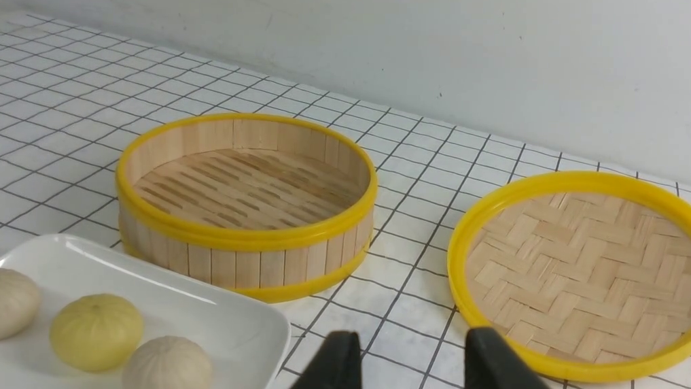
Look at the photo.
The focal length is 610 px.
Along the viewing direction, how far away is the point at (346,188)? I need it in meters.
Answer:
approx. 0.603 m
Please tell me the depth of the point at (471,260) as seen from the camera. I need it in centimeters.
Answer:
approx. 53.8 cm
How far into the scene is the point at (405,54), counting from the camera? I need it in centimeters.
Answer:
approx. 84.5 cm
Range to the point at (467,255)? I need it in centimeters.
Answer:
approx. 54.2 cm
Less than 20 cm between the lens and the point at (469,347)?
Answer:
yes
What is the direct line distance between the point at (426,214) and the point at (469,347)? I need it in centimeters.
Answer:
approx. 53.0 cm
